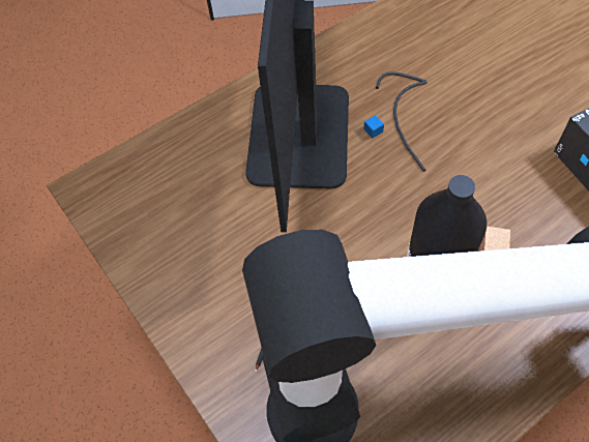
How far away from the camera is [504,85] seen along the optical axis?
3.976 ft

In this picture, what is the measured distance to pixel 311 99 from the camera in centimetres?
104.8

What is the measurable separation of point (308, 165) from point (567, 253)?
21.22 inches

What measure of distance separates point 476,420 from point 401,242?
29.5 centimetres

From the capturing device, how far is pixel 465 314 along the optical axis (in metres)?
0.620

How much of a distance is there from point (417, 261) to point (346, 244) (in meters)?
0.443

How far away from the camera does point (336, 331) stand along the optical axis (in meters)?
0.539

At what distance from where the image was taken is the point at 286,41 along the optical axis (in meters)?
0.839

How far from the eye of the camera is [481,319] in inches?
24.99

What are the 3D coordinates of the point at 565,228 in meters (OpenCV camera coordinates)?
(0.440, 0.012, 1.059)

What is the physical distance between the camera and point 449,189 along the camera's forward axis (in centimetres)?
74.4

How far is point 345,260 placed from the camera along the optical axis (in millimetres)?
596

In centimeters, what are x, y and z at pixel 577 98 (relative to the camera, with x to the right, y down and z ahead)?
(51.5, -22.3, 118.9)

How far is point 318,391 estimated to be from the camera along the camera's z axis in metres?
0.711

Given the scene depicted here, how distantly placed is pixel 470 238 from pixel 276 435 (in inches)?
14.43

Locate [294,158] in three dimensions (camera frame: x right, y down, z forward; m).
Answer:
(0.000, -0.106, 1.140)
